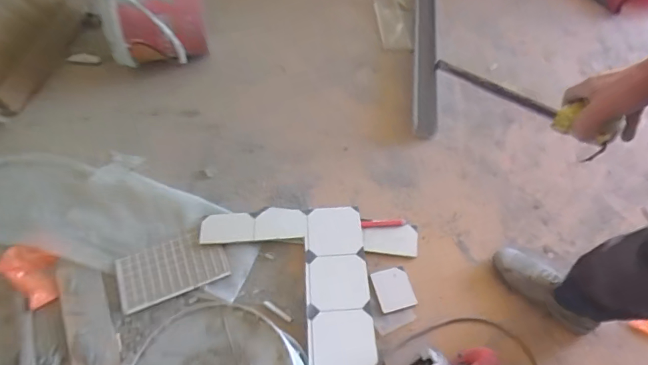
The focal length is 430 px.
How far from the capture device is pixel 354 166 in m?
1.200

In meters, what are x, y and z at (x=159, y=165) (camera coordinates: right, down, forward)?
(-0.492, -0.051, 1.280)

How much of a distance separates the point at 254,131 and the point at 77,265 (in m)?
0.608

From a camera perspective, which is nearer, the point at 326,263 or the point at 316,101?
the point at 326,263

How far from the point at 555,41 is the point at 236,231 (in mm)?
1217

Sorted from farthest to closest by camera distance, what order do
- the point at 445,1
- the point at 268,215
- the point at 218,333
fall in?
the point at 445,1
the point at 268,215
the point at 218,333

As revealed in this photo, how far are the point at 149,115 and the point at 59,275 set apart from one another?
1.820ft

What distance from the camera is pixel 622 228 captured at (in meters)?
1.102

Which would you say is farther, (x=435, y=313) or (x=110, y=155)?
(x=110, y=155)

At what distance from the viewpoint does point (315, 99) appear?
4.727 feet

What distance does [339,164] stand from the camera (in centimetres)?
121.4

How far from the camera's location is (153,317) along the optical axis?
107.8 centimetres

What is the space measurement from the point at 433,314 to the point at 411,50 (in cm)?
90.6

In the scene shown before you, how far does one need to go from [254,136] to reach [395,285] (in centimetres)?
61.4

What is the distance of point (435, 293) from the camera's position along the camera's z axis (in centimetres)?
104.3

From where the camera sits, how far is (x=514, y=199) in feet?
3.832

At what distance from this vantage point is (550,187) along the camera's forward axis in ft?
3.855

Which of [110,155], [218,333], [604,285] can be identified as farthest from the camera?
[110,155]

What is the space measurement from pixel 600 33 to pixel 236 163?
51.46 inches

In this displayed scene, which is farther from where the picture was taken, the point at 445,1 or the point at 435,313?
the point at 445,1

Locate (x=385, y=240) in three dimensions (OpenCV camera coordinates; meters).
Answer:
(0.160, 0.153, 1.114)

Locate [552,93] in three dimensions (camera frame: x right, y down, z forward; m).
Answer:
(0.770, -0.299, 1.439)

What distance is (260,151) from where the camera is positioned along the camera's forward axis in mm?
1259
